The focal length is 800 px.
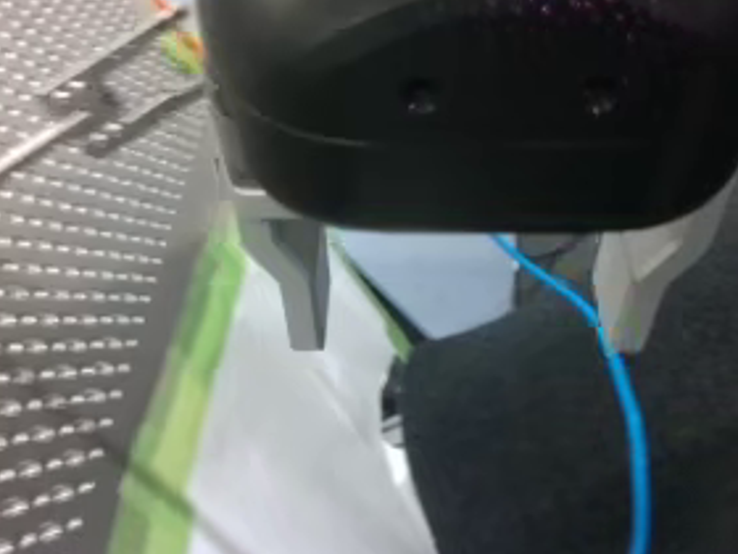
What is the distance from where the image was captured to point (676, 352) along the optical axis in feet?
2.450

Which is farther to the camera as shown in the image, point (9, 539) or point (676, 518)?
point (676, 518)

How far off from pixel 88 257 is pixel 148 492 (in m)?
0.136

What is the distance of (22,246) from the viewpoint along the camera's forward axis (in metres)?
0.415

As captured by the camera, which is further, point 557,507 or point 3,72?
point 557,507

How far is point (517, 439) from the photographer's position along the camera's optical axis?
2.555 feet

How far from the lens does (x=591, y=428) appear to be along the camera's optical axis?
2.469ft

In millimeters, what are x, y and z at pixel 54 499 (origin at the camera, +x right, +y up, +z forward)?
(-137, -97, 356)

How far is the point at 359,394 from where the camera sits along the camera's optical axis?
2.588ft

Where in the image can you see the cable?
(639,452)

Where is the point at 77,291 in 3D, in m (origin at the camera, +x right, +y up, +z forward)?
(-0.155, -0.008, 0.438)

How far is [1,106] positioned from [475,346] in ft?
1.847

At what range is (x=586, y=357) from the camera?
78.8 cm

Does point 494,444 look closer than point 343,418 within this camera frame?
No

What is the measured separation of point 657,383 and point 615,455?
78 mm

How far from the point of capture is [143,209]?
53.7 cm

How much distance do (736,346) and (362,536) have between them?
1.256 ft

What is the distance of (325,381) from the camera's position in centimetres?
70.8
